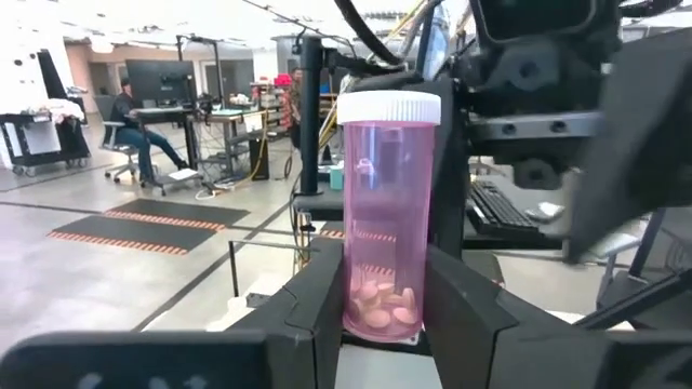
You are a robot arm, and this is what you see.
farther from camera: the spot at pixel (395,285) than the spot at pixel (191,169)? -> no
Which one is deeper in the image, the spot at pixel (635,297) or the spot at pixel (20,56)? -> spot at pixel (20,56)
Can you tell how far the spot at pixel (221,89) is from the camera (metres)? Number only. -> 4.94
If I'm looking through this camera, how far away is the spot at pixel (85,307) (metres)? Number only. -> 2.10
